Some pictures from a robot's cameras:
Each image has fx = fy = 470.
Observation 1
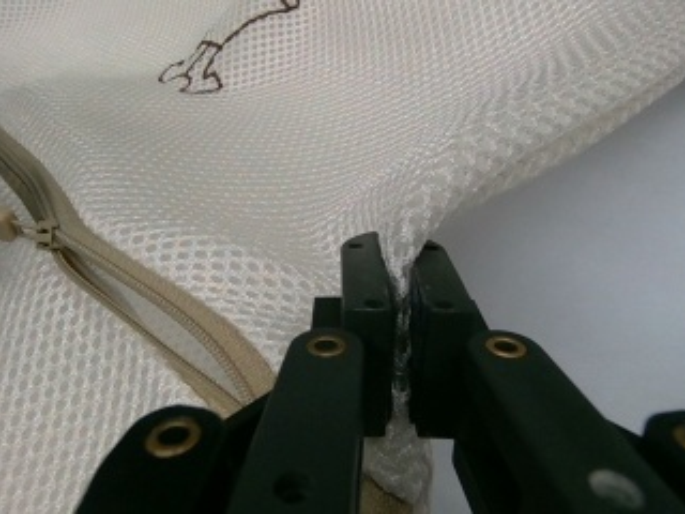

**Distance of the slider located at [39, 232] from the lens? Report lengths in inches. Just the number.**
5.0

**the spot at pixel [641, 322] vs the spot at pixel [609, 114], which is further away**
spot at pixel [641, 322]

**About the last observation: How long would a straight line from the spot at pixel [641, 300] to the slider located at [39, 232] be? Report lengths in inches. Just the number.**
6.9

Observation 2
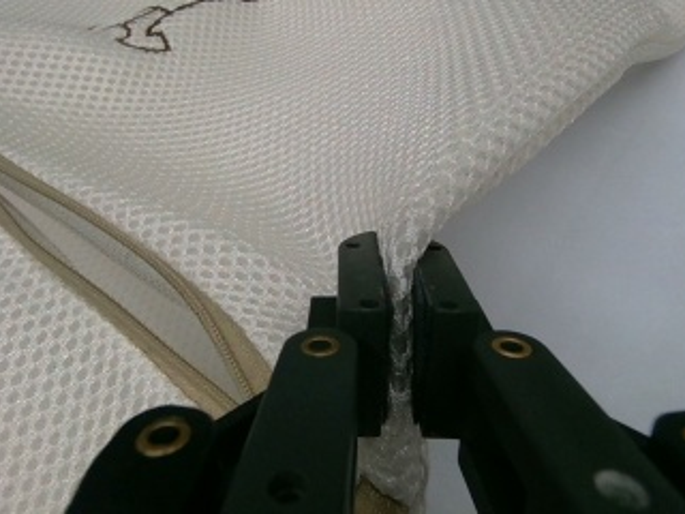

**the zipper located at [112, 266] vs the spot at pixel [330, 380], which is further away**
zipper located at [112, 266]

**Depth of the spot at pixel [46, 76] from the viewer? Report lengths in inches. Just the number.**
7.4

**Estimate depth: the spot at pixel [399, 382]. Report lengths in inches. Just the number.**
3.4

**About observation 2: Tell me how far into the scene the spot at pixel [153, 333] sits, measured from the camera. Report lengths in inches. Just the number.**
4.8

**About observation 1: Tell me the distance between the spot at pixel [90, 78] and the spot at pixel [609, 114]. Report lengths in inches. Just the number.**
8.7

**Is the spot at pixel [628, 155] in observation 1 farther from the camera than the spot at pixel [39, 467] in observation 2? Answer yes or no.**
Yes

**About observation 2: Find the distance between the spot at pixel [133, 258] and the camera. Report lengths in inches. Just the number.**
5.3

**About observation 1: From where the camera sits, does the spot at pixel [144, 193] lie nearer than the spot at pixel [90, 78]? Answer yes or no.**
Yes

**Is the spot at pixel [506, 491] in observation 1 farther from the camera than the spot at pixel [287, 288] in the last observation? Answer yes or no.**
No

